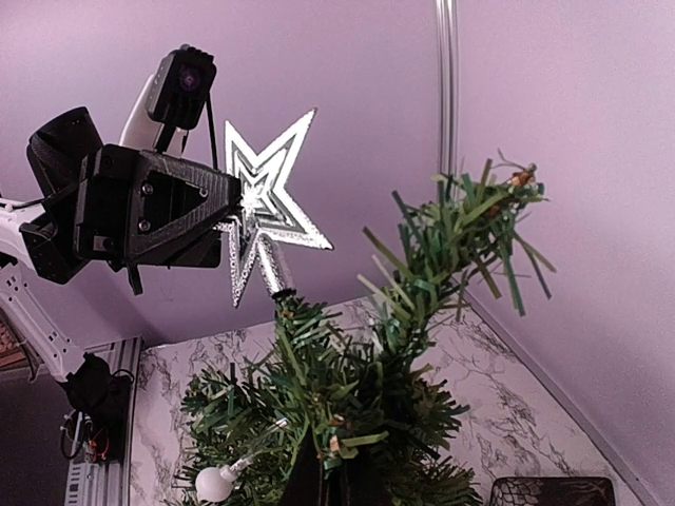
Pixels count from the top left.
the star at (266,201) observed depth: 15.2 cm
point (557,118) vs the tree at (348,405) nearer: the tree at (348,405)
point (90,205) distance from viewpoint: 17.7 cm
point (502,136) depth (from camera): 57.8 cm
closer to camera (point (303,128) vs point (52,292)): point (303,128)
